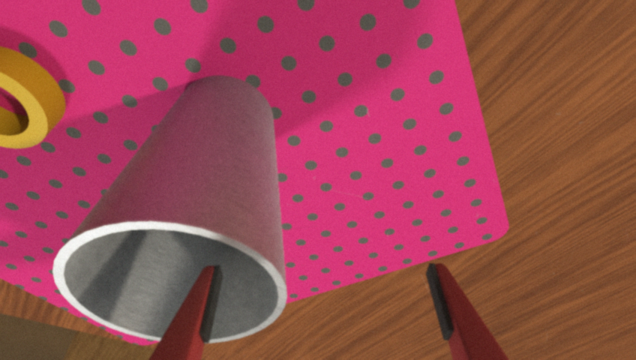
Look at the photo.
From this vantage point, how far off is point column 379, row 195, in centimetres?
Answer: 25.6 centimetres
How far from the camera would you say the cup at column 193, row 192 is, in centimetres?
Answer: 11.5 centimetres
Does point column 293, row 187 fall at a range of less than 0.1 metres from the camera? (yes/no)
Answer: No
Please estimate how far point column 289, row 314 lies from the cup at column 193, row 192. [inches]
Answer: 11.1 inches
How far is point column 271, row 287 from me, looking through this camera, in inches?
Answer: 5.7 inches
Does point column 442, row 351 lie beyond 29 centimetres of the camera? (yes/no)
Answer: Yes
